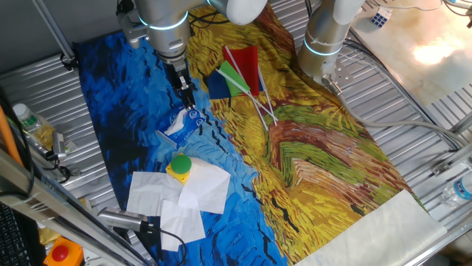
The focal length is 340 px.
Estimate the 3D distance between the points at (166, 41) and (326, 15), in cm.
49.1
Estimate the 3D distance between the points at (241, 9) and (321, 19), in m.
0.44
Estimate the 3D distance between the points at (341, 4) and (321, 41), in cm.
16.1
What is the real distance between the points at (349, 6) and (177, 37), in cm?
48.3
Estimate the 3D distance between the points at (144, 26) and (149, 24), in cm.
4.3
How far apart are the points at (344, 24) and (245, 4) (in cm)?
47.0
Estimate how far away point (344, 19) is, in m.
0.95
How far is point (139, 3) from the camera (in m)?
0.64
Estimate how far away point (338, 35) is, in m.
1.01
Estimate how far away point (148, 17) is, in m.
0.66
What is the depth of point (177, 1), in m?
0.64
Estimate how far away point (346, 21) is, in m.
0.97
